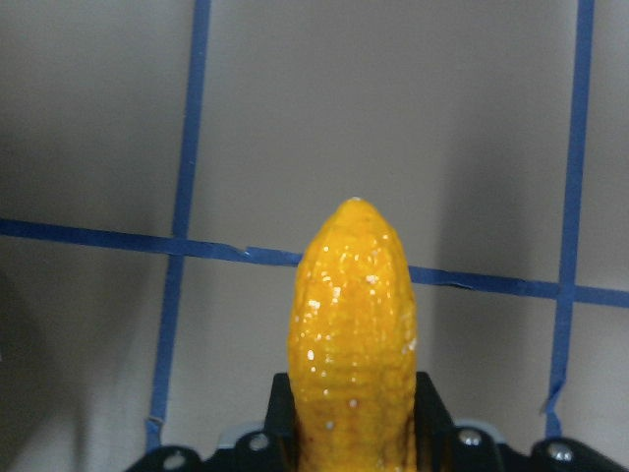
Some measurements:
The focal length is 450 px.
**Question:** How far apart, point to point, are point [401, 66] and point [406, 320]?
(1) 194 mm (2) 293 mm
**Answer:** (1) 194 mm

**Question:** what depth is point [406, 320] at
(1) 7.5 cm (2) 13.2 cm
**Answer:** (2) 13.2 cm

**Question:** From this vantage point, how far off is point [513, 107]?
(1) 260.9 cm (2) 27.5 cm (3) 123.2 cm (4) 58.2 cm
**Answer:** (2) 27.5 cm

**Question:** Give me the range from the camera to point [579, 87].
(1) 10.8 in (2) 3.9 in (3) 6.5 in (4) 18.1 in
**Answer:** (1) 10.8 in

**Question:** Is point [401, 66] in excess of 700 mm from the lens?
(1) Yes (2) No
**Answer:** (2) No

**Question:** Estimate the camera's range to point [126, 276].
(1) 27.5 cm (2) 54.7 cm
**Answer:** (1) 27.5 cm

